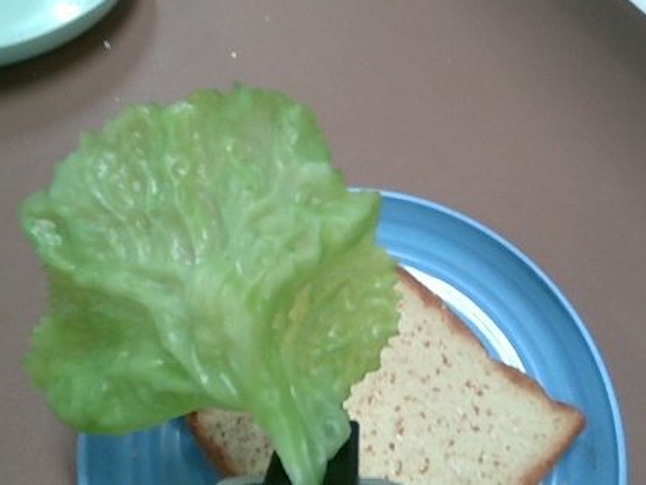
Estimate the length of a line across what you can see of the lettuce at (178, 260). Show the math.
Physical size ≈ 9.4 cm
Opposite edges: (24, 203), (388, 339)
Size in pixels = √((388 − 24)² + (339 − 203)²) = 389 px
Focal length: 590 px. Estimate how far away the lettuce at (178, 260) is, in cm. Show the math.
Depth = focal length × physical size ÷ size in pixels = 590 × 9.4 ÷ 389 = 14.3 cm
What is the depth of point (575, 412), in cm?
22.7
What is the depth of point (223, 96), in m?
0.151
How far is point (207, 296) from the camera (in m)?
0.134
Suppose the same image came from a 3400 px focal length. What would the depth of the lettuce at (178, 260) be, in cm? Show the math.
Depth = focal length × physical size ÷ size in pixels = 3400 × 9.4 ÷ 389 = 82.2 cm
